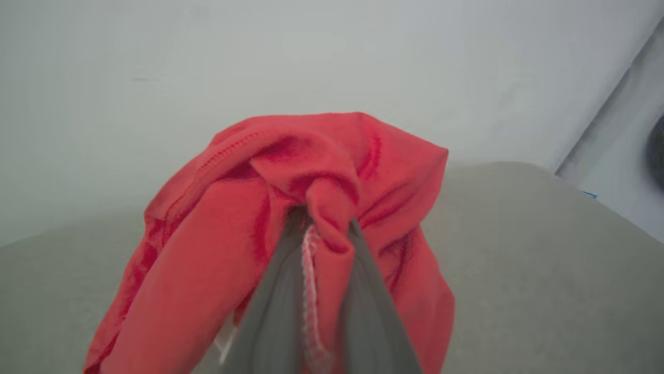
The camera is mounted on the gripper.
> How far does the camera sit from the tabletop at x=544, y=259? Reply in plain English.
The depth is 13.8 inches.
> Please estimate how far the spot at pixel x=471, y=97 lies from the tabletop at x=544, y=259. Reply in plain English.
Close to 16.2 inches.
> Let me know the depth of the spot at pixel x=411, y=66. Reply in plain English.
It's about 20.4 inches away.
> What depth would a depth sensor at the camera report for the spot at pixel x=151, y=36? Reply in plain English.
It's about 14.3 inches away.
